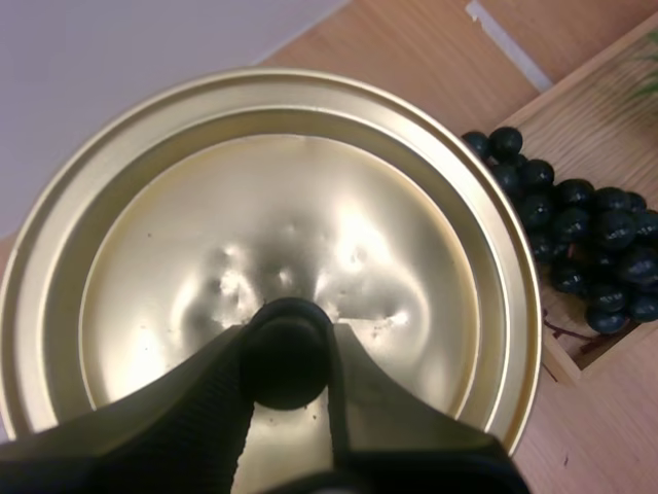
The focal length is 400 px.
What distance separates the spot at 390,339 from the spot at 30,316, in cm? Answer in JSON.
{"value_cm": 13.4}
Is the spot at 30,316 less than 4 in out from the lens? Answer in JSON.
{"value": false}
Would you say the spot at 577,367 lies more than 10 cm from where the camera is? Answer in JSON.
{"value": true}
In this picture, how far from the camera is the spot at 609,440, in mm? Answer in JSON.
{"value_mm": 258}
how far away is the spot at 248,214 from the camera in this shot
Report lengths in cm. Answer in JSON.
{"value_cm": 16.3}
